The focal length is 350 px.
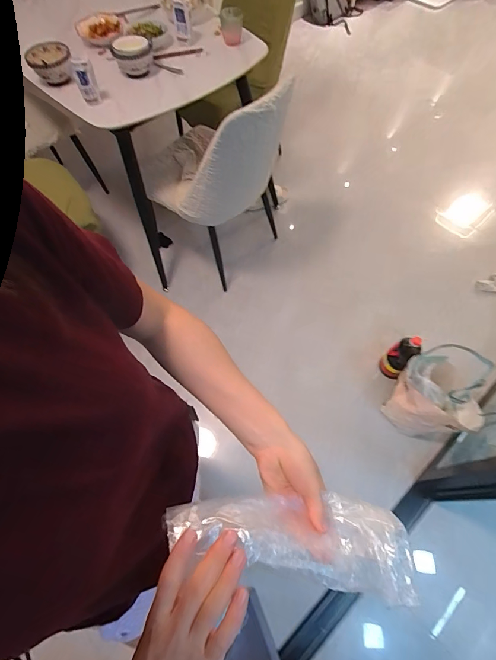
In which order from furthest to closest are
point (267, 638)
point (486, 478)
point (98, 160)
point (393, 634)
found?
point (393, 634), point (98, 160), point (267, 638), point (486, 478)

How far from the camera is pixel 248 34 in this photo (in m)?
1.29

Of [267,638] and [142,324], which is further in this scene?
[267,638]

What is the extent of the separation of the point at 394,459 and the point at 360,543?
113.0 centimetres

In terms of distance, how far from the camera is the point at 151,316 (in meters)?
0.41

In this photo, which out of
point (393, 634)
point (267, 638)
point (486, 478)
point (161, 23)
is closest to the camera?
point (486, 478)

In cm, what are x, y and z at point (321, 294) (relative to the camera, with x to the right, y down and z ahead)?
(37.9, -18.1, 178.2)

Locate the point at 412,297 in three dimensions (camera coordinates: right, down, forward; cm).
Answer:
(79.7, -15.7, 168.7)

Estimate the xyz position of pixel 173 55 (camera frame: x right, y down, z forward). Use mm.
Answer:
(-259, -954, 1207)

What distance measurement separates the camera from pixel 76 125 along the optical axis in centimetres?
165.5

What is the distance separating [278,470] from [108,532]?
0.18m

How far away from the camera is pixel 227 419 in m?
0.41

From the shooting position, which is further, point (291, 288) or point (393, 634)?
point (393, 634)

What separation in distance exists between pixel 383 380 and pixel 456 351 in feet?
1.29

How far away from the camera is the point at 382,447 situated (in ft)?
4.66

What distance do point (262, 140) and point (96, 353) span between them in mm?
1002

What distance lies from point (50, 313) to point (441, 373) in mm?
1306

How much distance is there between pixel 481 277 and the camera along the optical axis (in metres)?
1.75

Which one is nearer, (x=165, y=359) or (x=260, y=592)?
(x=165, y=359)

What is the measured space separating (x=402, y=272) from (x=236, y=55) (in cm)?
123.7

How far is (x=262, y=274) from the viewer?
5.975 feet

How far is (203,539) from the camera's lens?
13.01 inches

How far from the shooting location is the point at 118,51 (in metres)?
1.10
